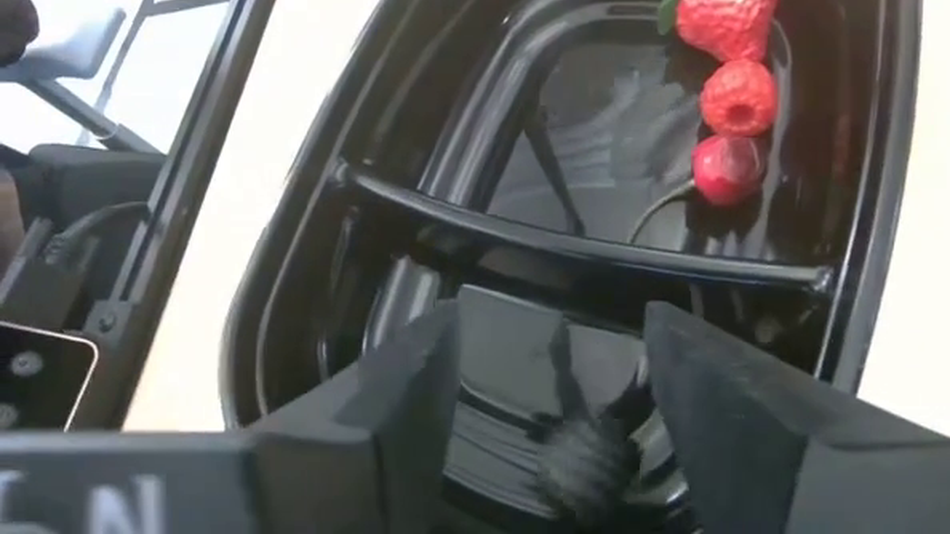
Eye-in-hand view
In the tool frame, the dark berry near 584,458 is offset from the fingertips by 0.01 meters to the right, 0.05 meters down and 0.02 meters forward.
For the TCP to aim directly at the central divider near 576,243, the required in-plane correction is 0.01 meters to the right and 0.01 meters up.
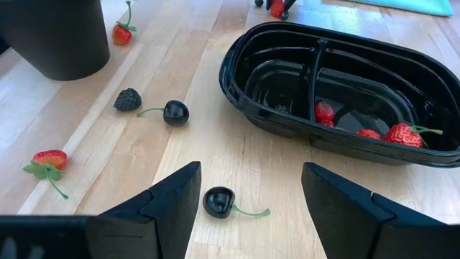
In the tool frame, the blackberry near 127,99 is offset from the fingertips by 0.12 meters to the left, 0.01 meters up and 0.14 meters forward.
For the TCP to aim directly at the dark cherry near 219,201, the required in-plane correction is 0.02 meters to the left and 0.06 meters down.
